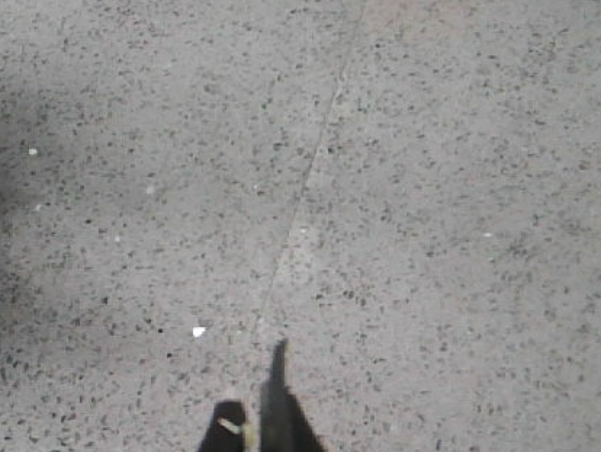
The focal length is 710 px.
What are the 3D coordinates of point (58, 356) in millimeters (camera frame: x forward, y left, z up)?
(255, 88, -48)

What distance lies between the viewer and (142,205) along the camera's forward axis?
0.288 meters

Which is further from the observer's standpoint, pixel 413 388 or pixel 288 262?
pixel 288 262

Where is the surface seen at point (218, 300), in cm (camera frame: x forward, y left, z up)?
(26.3, 3.0, -2.8)

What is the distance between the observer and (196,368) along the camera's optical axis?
250 millimetres

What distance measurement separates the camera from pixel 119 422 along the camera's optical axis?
0.790 ft

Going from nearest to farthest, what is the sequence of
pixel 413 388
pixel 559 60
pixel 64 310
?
pixel 413 388 → pixel 64 310 → pixel 559 60

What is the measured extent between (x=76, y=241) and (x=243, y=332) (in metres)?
0.080

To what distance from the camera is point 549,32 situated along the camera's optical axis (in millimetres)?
324

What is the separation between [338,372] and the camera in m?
0.247

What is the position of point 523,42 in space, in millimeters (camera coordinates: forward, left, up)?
(322, -95, 78)

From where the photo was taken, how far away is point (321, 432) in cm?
23.6

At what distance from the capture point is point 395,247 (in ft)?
0.891

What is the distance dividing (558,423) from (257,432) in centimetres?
12.0

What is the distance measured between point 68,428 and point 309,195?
12.6cm

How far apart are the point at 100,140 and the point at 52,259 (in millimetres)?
60

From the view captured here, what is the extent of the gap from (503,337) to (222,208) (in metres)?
0.115

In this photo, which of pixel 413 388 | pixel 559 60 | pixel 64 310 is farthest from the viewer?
pixel 559 60

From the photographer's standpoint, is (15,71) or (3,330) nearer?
(3,330)

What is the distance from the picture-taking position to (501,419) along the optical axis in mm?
236

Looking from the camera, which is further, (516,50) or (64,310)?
(516,50)

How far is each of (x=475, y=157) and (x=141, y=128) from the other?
140mm

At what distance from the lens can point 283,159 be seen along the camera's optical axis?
29.6cm
